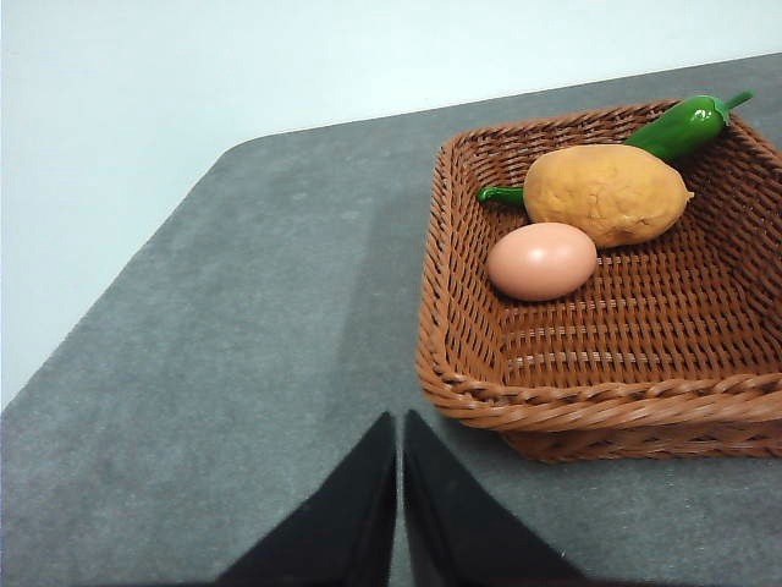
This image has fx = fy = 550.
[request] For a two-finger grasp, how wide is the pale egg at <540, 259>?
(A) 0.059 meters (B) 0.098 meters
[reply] (A) 0.059 meters
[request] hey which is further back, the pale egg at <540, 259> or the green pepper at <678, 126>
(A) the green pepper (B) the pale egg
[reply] (A) the green pepper
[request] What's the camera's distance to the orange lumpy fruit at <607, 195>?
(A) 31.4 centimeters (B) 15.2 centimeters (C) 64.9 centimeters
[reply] (A) 31.4 centimeters
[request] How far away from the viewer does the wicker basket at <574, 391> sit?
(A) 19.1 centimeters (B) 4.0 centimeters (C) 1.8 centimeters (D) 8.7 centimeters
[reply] (A) 19.1 centimeters
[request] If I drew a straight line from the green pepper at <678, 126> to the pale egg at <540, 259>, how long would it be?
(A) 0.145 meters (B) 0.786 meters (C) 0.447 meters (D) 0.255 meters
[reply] (A) 0.145 meters
